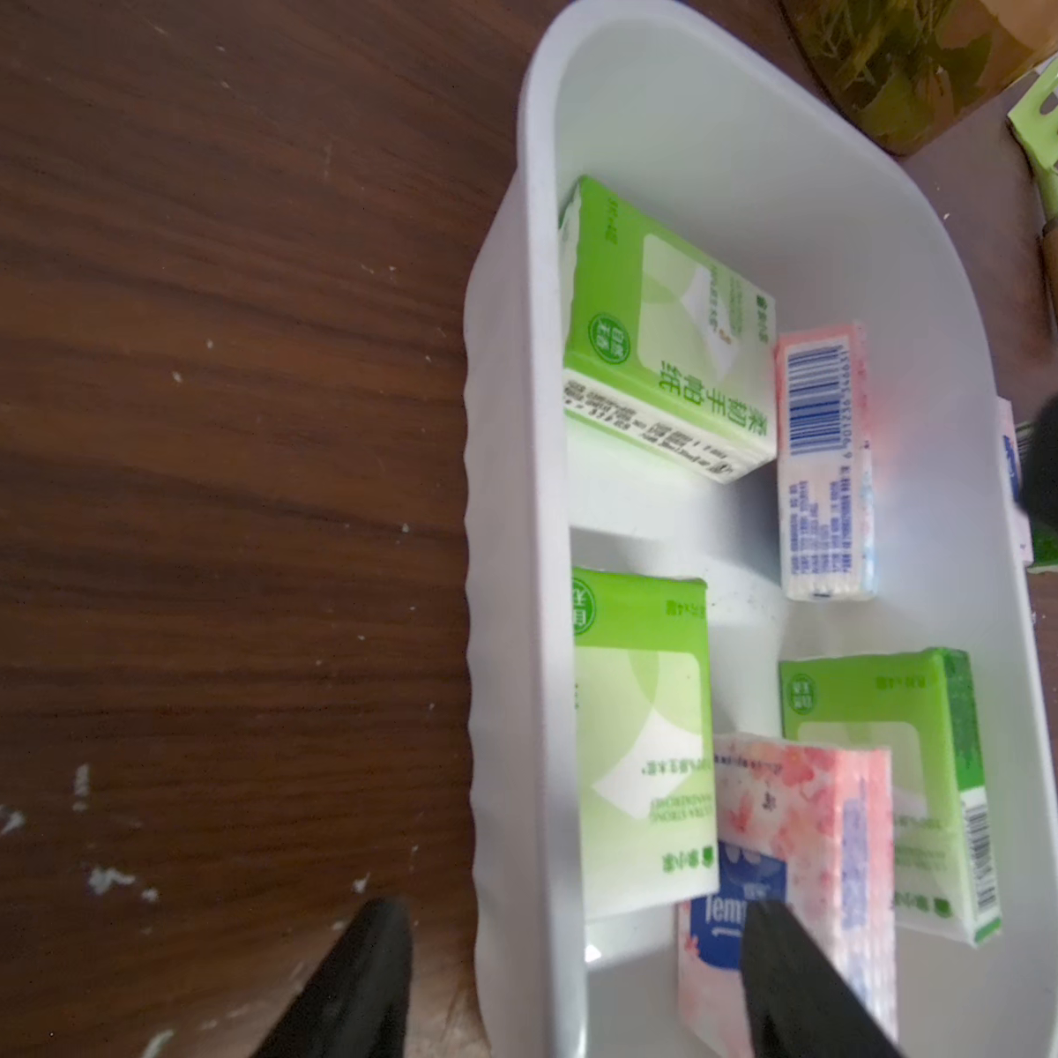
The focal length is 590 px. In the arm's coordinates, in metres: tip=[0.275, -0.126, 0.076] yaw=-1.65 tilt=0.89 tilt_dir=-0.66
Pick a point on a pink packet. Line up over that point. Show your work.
Pink packet: pixel (804, 799)
Spot straight below the gripper: (457, 851)
Error right in the picture ≈ 0.067 m
Error up in the picture ≈ 0.010 m
Picture right, in the arm's axes = (cos(yaw), sin(yaw)) = (cos(-1.65), sin(-1.65)) = (-0.079, -0.997)
Picture up, in the arm's axes = (-sin(yaw), cos(yaw)) = (0.997, -0.079)
Move = error right · picture right + error up · picture up = 0.067 · (-0.079, -0.997) + 0.010 · (0.997, -0.079) = (0.005, -0.068) m
Goal = tip + move = (0.275, -0.126) + (0.005, -0.068) = (0.280, -0.194) m
Length of the move = √(0.005² + (-0.068)²) = 0.068 m
Lined up before moving (within 0.02 m)? 0.068 ≥ 0.02, so no
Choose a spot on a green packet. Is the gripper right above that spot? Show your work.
Green packet: pixel (875, 699)
Spot straight below the gripper: (457, 851)
Error right in the picture ≈ 0.115 m
Error up in the picture ≈ 0.033 m
Picture right, in the arm's axes = (cos(yaw), sin(yaw)) = (cos(-1.65), sin(-1.65)) = (-0.079, -0.997)
Picture up, in the arm's axes = (-sin(yaw), cos(yaw)) = (0.997, -0.079)
Move = error right · picture right + error up · picture up = 0.115 · (-0.079, -0.997) + 0.033 · (0.997, -0.079) = (0.024, -0.117) m
Goal = tip + move = (0.275, -0.126) + (0.024, -0.117) = (0.299, -0.243) m
Length of the move = √(0.024² + (-0.117)²) = 0.119 m
Lined up (within 0.02 m)? 0.119 ≥ 0.02, so no
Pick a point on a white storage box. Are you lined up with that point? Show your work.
White storage box: pixel (651, 104)
Spot straight below the gripper: (457, 851)
Error right in the picture ≈ 0.019 m
Error up in the picture ≈ 0.165 m
Picture right, in the arm's axes = (cos(yaw), sin(yaw)) = (cos(-1.65), sin(-1.65)) = (-0.079, -0.997)
Picture up, in the arm's axes = (-sin(yaw), cos(yaw)) = (0.997, -0.079)
Move = error right · picture right + error up · picture up = 0.019 · (-0.079, -0.997) + 0.165 · (0.997, -0.079) = (0.163, -0.032) m
Goal = tip + move = (0.275, -0.126) + (0.163, -0.032) = (0.438, -0.158) m
Length of the move = √(0.163² + (-0.032)²) = 0.166 m
Lined up (within 0.02 m)? 0.166 ≥ 0.02, so no
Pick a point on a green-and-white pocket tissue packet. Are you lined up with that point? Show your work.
Green-and-white pocket tissue packet: pixel (669, 324)
Spot straight below the gripper: (457, 851)
Error right in the picture ≈ 0.040 m
Error up in the picture ≈ 0.127 m
Picture right, in the arm's axes = (cos(yaw), sin(yaw)) = (cos(-1.65), sin(-1.65)) = (-0.079, -0.997)
Picture up, in the arm's axes = (-sin(yaw), cos(yaw)) = (0.997, -0.079)
Move = error right · picture right + error up · picture up = 0.040 · (-0.079, -0.997) + 0.127 · (0.997, -0.079) = (0.123, -0.050) m
Goal = tip + move = (0.275, -0.126) + (0.123, -0.050) = (0.398, -0.176) m
Length of the move = √(0.123² + (-0.050)²) = 0.133 m
Lined up (within 0.02 m)? 0.133 ≥ 0.02, so no
